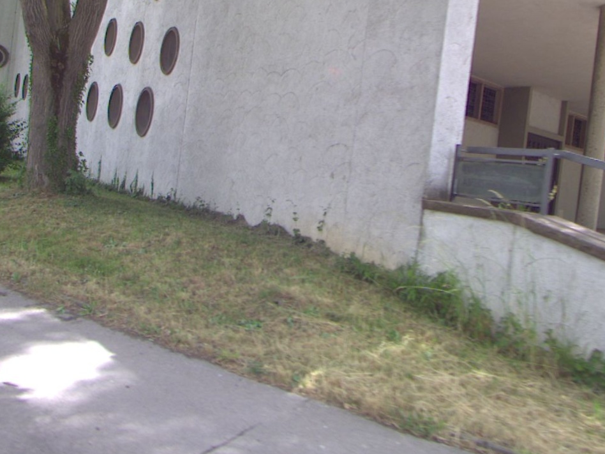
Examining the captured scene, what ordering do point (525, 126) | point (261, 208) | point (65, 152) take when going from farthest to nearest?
point (525, 126) → point (65, 152) → point (261, 208)

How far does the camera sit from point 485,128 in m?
17.0

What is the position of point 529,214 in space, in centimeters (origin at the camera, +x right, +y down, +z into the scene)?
(177, -10, 497)

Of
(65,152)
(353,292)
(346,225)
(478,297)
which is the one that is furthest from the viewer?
(65,152)

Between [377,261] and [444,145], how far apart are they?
1265 mm

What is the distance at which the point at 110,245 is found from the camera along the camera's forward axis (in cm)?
666

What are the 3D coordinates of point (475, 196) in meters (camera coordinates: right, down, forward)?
(1.57, -0.27, 5.75)

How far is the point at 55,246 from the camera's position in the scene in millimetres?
6813

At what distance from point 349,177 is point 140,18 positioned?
8.39 m

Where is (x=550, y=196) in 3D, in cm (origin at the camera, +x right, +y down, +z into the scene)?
(201, -24, 517)

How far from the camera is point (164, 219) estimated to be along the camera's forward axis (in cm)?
814

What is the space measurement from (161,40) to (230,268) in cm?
743

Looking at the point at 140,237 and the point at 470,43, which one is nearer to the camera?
the point at 470,43

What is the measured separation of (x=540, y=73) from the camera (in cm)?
1497

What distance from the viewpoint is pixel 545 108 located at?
58.4ft

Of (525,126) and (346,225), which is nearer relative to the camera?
(346,225)

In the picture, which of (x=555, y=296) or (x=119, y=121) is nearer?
(x=555, y=296)

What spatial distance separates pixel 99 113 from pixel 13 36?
14.7m

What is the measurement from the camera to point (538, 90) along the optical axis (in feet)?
56.5

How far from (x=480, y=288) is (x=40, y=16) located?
6934 mm

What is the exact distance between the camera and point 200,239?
7.03m

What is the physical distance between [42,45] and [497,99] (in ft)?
41.3

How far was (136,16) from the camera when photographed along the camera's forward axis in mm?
13577
